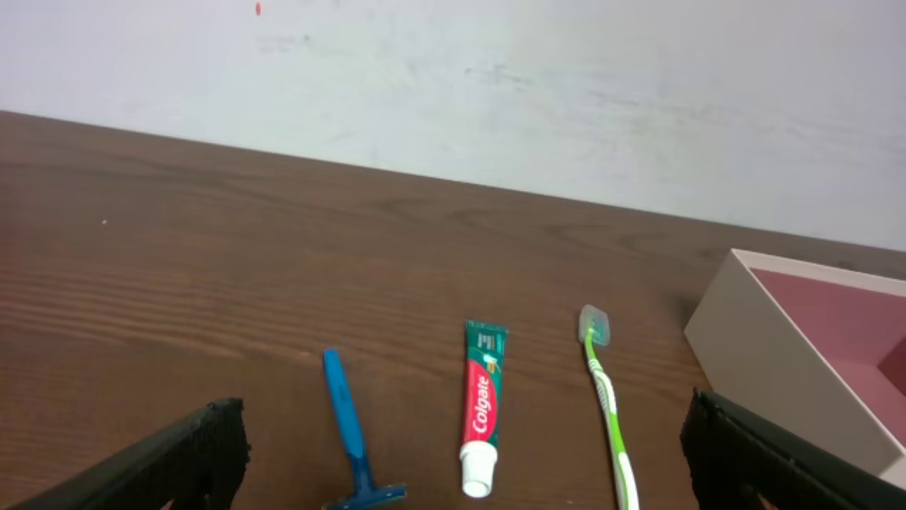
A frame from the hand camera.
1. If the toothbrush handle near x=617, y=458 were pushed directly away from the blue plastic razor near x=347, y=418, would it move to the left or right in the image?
right
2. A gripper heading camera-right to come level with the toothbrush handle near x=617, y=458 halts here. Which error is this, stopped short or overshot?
stopped short
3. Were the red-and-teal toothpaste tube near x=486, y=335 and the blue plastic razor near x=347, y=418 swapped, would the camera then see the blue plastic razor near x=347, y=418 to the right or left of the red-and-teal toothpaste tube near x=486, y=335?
right
